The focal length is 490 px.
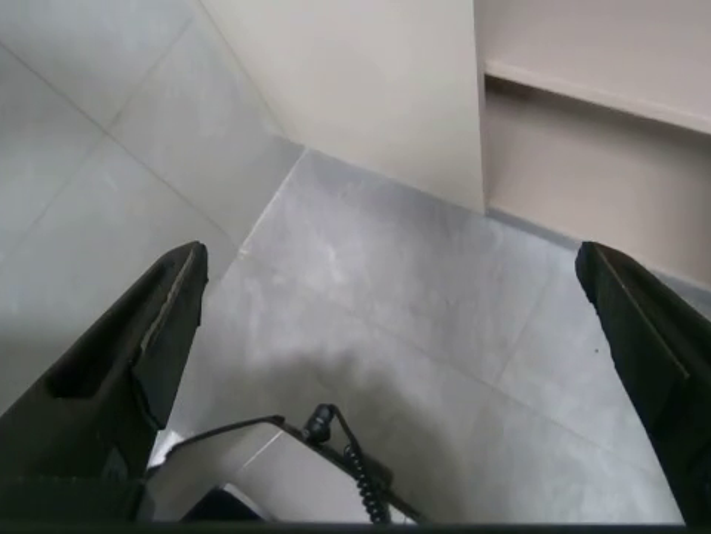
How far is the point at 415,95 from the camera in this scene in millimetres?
585

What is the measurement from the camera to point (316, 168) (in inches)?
40.37

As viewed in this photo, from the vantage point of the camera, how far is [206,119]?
785mm

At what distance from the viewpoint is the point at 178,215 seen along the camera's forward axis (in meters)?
0.827

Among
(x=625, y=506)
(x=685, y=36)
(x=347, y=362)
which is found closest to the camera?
(x=685, y=36)

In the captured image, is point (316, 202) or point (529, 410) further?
point (316, 202)

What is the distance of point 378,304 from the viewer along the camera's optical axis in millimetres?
882

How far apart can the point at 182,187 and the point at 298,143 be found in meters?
0.289

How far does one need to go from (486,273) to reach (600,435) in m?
0.304

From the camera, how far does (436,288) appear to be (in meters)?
0.862

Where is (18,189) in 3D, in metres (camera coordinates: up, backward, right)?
(0.096, -0.597, -0.414)

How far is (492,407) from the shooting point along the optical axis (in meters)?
0.763

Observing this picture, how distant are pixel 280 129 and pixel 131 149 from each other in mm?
314

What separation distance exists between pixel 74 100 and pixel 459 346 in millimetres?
660

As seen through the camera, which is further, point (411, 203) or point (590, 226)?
point (411, 203)

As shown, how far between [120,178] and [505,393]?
26.28 inches

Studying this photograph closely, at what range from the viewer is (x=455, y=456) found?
2.462ft

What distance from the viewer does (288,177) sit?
102.6 cm

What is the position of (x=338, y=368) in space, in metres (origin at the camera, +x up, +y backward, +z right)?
(-0.180, -0.861, -0.029)

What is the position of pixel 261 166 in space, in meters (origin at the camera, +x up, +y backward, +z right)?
(0.194, -0.942, -0.181)

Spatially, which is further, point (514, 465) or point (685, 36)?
point (514, 465)

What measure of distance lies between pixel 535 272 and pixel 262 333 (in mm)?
509

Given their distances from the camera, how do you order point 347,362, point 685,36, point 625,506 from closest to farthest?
1. point 685,36
2. point 625,506
3. point 347,362
